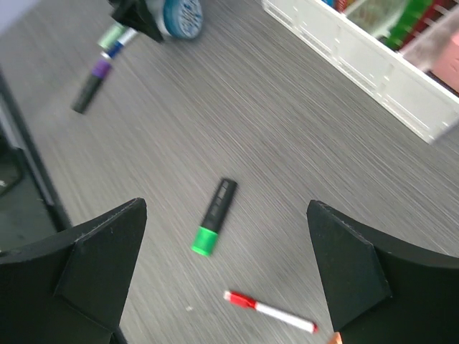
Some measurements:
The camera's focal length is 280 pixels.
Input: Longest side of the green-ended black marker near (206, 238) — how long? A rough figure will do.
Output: 10 cm
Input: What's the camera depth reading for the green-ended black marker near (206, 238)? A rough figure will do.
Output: 36 cm
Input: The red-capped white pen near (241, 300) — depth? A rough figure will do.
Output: 34 cm
